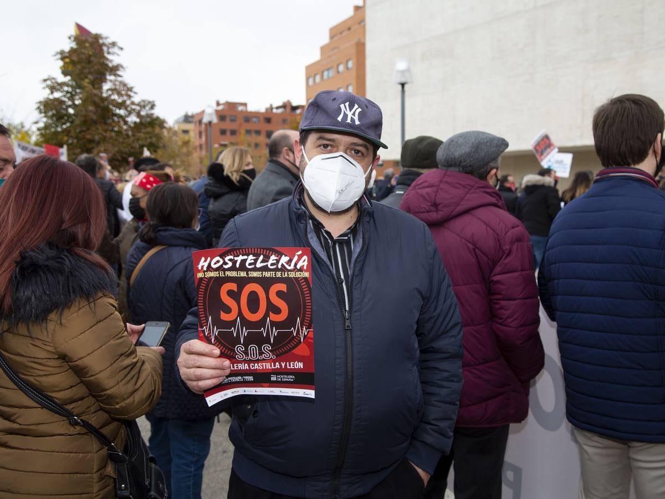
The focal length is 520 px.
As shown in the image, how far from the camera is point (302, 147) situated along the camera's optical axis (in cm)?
197

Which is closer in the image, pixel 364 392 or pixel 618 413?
pixel 364 392

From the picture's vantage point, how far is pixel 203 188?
622 centimetres

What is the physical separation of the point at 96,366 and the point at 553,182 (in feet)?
35.3

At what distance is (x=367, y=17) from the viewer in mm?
33096

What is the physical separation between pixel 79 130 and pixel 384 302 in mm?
20504

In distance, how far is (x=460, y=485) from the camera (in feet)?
8.69

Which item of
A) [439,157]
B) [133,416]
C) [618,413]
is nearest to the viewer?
[133,416]

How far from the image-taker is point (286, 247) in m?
1.58

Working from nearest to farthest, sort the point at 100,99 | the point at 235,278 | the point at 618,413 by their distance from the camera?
the point at 235,278, the point at 618,413, the point at 100,99

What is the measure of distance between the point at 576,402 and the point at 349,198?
1490 millimetres

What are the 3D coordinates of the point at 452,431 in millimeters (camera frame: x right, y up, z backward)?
(429, -650, -1863)

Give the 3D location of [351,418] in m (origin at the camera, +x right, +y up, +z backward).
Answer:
(0.06, -0.54, -1.65)

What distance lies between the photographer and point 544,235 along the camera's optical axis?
394 inches

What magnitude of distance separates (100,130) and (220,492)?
18.4 metres

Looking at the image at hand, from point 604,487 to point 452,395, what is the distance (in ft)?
3.61

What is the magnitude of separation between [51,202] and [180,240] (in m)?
1.24

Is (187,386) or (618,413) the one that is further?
(618,413)

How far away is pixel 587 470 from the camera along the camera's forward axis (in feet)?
7.95

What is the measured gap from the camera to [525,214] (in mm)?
10077

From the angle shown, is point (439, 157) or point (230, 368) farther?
point (439, 157)

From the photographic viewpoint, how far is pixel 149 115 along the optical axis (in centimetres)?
2035

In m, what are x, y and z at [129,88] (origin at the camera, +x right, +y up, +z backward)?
(-7.93, 6.30, -20.17)
